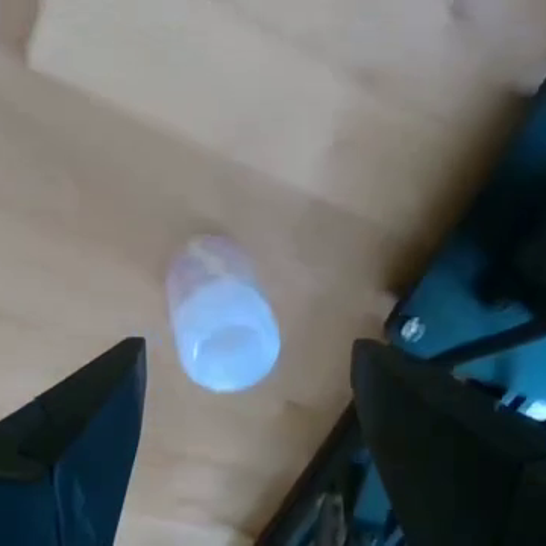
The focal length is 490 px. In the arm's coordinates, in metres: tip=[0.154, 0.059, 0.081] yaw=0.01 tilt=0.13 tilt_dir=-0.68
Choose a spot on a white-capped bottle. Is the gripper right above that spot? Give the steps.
White-capped bottle: pixel (222, 317)
Spot straight below the gripper: (215, 210)
Offset right in the image: about -0.004 m
Offset up in the image: about -0.015 m
Image right, in the arm's axes = (cos(yaw), sin(yaw)) = (cos(0.01), sin(0.01)) = (1.000, 0.010)
Image up, in the arm's axes = (-sin(yaw), cos(yaw)) = (-0.010, 1.000)
Move = offset right * image right + offset up * image up = -0.004 * (1.000, 0.010) + (-0.015) * (-0.010, 1.000) = (-0.004, -0.015) m
Goal = tip + move = (0.154, 0.059) + (-0.004, -0.015) = (0.150, 0.044) m
Length of the move = sqrt((-0.004)^2 + (-0.015)^2) = 0.016 m
Lined up (within 0.02 m)? 0.016 < 0.02, so yes
